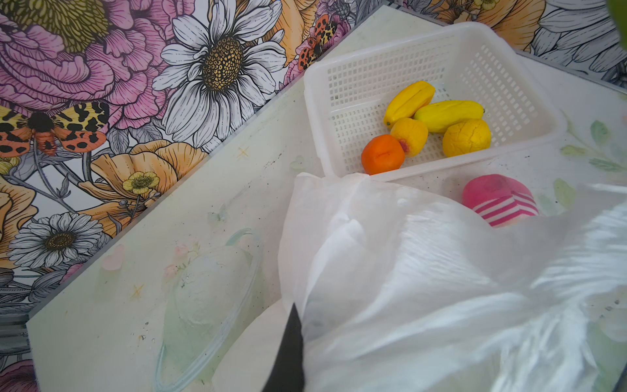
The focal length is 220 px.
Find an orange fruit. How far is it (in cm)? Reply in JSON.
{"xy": [382, 154], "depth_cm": 37.3}
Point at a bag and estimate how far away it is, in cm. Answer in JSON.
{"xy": [436, 301], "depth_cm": 7.2}
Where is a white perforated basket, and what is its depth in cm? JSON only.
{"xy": [462, 59], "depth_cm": 44.7}
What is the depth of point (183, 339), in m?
0.38
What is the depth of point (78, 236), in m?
0.45
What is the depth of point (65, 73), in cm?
30.4
